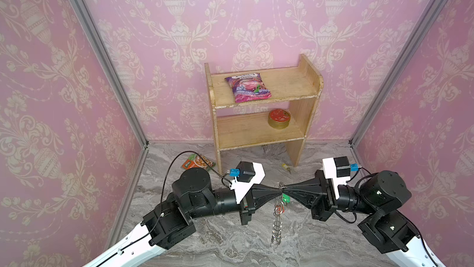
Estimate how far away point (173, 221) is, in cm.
42.9
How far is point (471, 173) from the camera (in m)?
0.648
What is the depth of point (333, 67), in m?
0.943
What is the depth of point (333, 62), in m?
0.927
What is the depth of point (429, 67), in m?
0.800
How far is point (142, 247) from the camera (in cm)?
40.9
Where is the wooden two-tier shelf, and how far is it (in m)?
(280, 106), 1.091 m
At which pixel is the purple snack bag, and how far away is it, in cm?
(249, 87), 77.2 cm
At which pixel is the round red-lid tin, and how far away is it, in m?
(279, 119), 0.980 m
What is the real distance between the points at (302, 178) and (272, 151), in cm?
22.5
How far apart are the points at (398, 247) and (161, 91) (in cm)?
103.6
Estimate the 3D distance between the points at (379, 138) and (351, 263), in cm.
61.2
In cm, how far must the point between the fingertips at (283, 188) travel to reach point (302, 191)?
4.2
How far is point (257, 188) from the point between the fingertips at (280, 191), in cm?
6.0
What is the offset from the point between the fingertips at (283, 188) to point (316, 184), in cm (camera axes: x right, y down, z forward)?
6.8, -1.1, -1.9
